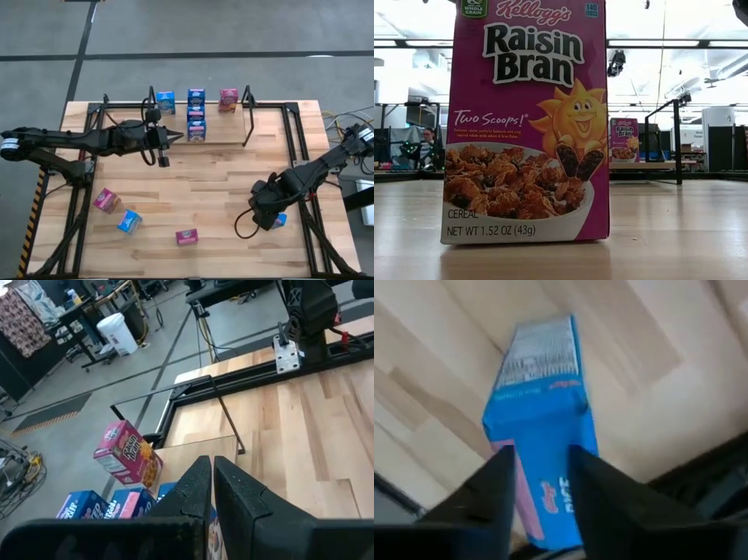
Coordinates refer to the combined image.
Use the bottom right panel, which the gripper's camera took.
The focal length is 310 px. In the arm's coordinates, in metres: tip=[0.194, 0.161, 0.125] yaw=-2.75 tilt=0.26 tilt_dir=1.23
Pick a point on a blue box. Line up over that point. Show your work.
Blue box: at (540, 420)
Going straight down, the gripper lands at: (549, 456)
Offset right in the image ≈ -0.004 m
Offset up in the image ≈ 0.014 m
Image right, in the arm's axes = (cos(yaw), sin(yaw)) = (cos(-2.75), sin(-2.75)) = (-0.924, -0.382)
Image up, in the arm's axes = (-sin(yaw), cos(yaw)) = (0.382, -0.924)
Move = offset right · image right + offset up · image up = -0.004 · (-0.924, -0.382) + 0.014 · (0.382, -0.924) = (0.009, -0.011) m
Goal = tip + move = (0.194, 0.161) + (0.009, -0.011) = (0.203, 0.150) m
Distance to move = √(0.009² + (-0.011)²) = 0.014 m
Already lined up (within 0.02 m)? 0.014 < 0.02, so yes
